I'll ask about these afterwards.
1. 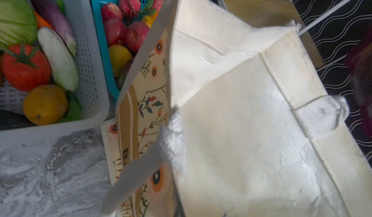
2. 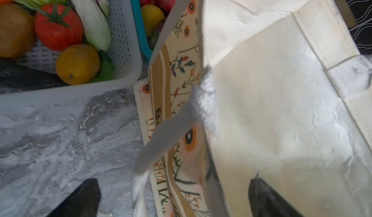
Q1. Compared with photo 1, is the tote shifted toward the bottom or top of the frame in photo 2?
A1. top

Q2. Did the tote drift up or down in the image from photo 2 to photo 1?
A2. down

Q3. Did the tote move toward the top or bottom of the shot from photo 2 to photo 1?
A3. bottom

